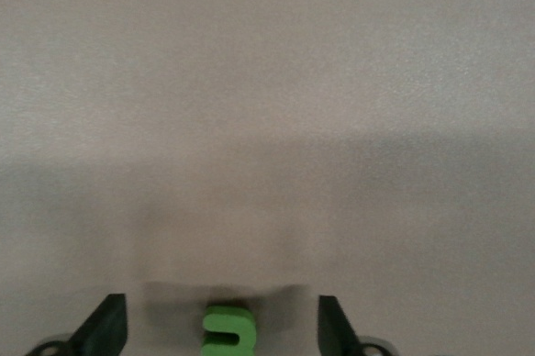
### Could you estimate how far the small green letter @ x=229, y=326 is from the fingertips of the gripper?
1.0 centimeters in a straight line.

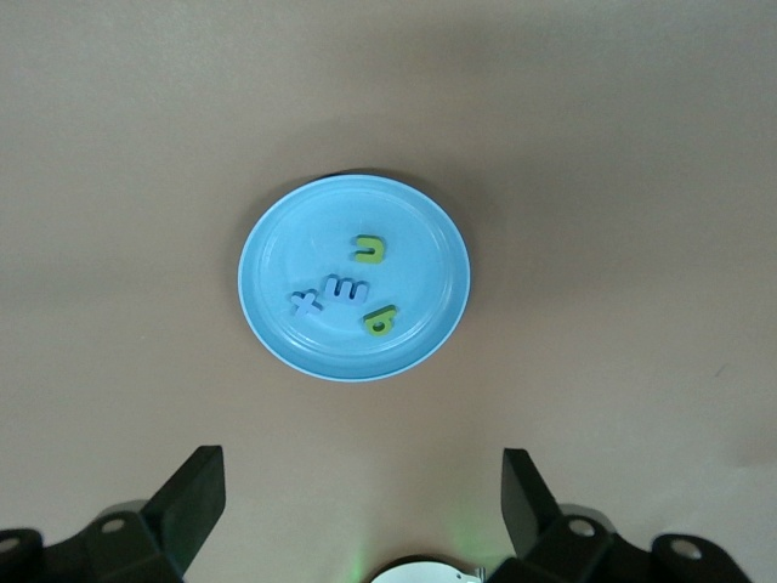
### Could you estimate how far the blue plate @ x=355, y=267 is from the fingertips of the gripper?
27.6 centimeters in a straight line.

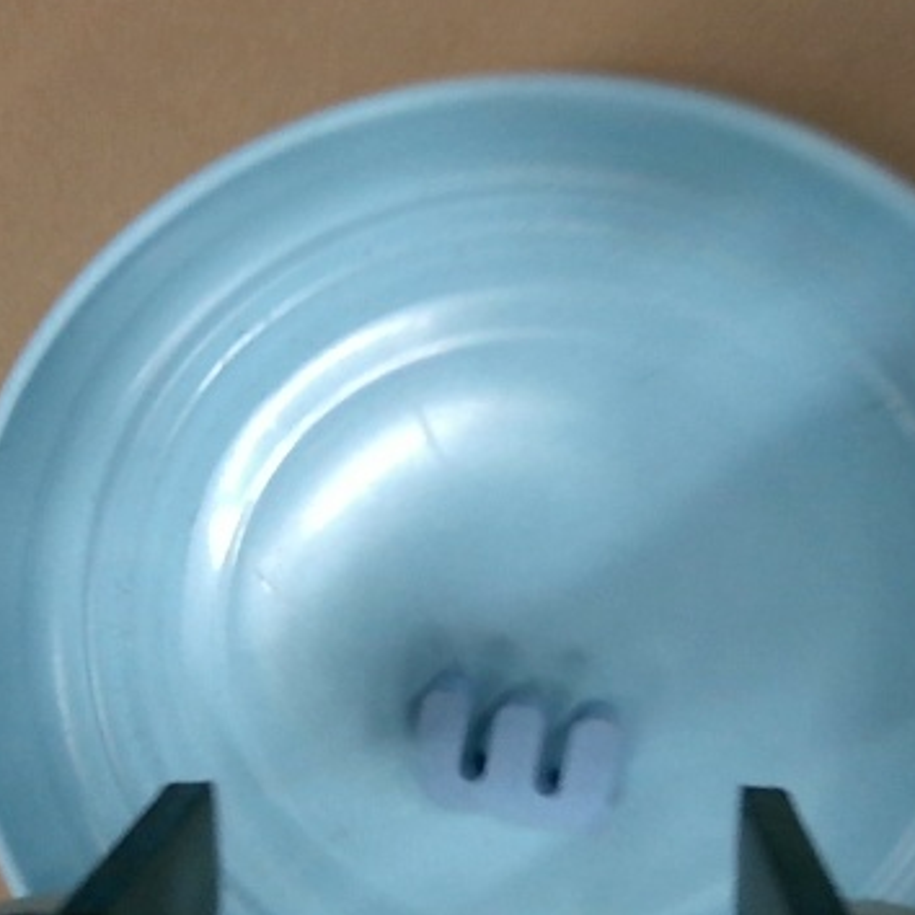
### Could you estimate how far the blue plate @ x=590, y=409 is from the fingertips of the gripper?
7.7 centimeters in a straight line.

